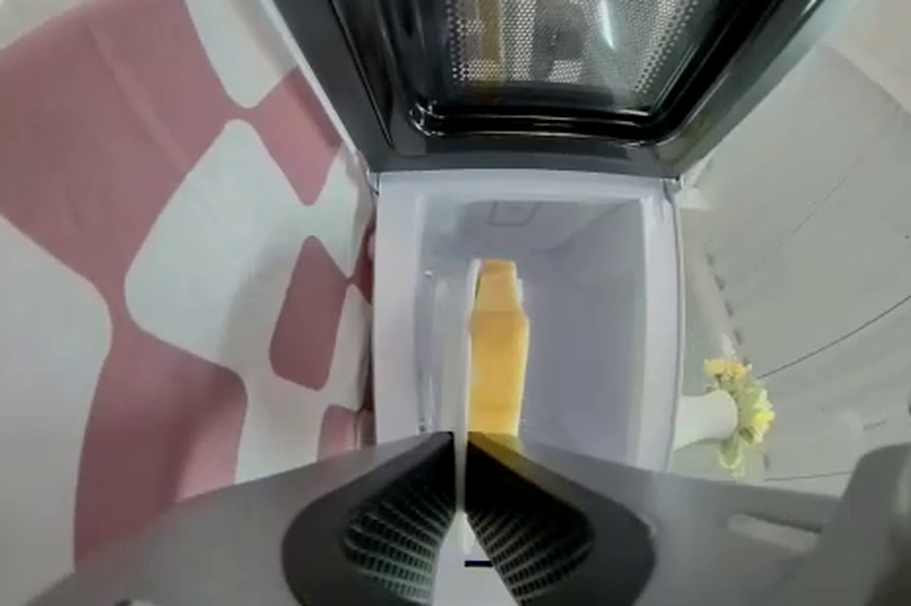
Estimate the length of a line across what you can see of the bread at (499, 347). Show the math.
Real span ≈ 2.2 cm
Edge pixels: (469, 347), (526, 348)
Span in the image = √((526 − 469)² + (348 − 347)²) = 57 px
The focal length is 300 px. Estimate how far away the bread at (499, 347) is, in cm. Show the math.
Depth = focal length × real span ÷ span in the image = 300 × 2.2 ÷ 57 = 11.6 cm
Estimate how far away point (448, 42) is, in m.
0.117
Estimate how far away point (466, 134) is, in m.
0.164
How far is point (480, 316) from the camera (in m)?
0.115
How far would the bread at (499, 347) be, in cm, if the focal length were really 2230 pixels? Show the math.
Depth = focal length × real span ÷ span in the image = 2230 × 2.2 ÷ 57 = 86.1 cm
